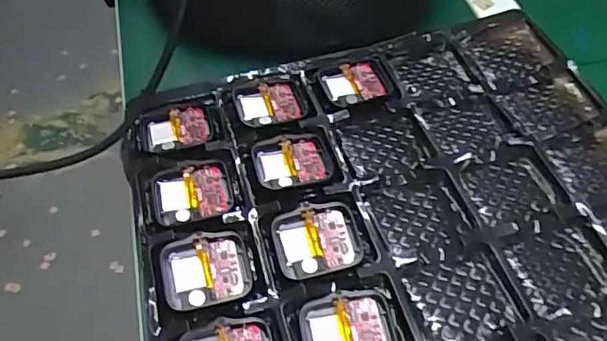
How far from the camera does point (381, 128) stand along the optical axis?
310 mm

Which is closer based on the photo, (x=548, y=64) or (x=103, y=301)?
(x=548, y=64)

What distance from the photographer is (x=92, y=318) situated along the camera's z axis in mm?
969

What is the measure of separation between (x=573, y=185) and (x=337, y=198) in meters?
0.13

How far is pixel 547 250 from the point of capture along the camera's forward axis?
0.879 feet

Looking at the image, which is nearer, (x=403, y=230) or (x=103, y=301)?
(x=403, y=230)

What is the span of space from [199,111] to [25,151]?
1032mm

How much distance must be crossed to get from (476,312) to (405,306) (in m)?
0.03

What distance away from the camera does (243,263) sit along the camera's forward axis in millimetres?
262

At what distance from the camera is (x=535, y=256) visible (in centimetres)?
26.5

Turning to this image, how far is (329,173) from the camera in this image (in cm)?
28.8

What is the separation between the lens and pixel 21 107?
124.0cm

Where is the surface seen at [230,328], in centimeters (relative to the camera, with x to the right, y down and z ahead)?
(-3.4, 7.2, 23.9)

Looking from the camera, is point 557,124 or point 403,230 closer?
point 403,230

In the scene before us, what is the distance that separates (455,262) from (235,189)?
122 mm

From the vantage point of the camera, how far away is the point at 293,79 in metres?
0.33

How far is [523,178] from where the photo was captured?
288mm

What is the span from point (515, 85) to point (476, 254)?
0.13m

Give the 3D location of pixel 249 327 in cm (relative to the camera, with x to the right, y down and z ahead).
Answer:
(-2.5, 7.2, 23.9)

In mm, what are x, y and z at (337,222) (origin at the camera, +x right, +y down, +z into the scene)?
(17, 26, 264)

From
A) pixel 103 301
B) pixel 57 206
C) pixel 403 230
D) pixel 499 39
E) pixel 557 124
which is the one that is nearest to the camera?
pixel 403 230

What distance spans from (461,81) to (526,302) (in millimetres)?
149

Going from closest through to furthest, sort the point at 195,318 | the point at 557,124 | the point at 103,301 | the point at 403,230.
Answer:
the point at 195,318 → the point at 403,230 → the point at 557,124 → the point at 103,301
